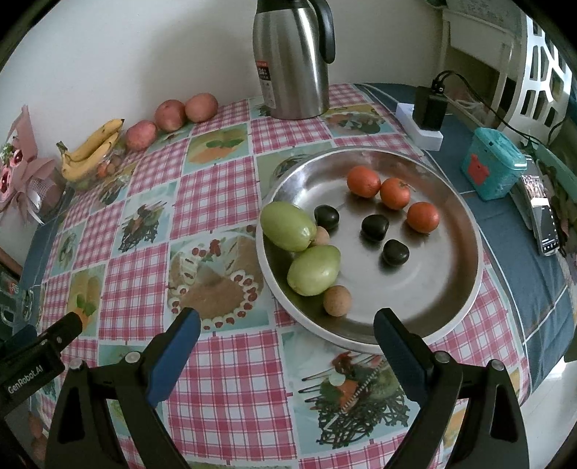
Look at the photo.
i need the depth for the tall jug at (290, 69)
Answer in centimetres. approx. 29.5 centimetres
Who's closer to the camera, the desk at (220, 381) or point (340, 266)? the desk at (220, 381)
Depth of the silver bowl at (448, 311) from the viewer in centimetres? approx. 15.5 centimetres
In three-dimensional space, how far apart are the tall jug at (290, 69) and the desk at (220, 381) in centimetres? approx. 42.7 centimetres
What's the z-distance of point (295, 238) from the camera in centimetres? approx. 18.5 centimetres
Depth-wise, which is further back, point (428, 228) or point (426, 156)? point (426, 156)
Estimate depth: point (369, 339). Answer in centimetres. approx. 15.4 centimetres
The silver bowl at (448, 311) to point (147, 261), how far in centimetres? approx. 34.1 centimetres
